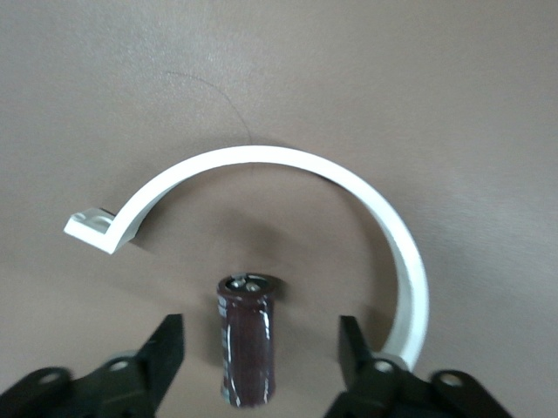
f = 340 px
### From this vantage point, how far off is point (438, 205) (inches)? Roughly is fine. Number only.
7

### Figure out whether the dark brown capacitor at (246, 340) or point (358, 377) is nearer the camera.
point (358, 377)

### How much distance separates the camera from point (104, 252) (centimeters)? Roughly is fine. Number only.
18

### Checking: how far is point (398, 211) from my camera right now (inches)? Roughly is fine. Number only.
7

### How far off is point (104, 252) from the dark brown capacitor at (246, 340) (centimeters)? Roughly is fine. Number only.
9

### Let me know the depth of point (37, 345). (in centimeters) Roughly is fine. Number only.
19

